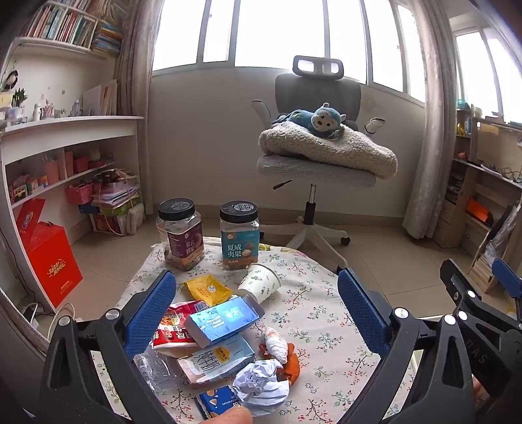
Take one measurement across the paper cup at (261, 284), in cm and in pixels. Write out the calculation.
Physical size ≈ 7.5 cm
Opposite edges: (244, 276), (275, 291)
Size in pixels = sqrt((275 - 244)^2 + (291 - 276)^2) = 34 px
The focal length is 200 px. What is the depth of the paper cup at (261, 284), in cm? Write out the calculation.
Distance from the camera = focal length * physical size / size in pixels = 200 * 7.5 / 34 = 44.1 cm
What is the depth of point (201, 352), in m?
0.26
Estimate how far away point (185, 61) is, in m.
1.05
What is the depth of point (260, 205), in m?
1.44
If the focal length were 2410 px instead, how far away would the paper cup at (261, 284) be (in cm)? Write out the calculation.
Distance from the camera = focal length * physical size / size in pixels = 2410 * 7.5 / 34 = 531.6 cm
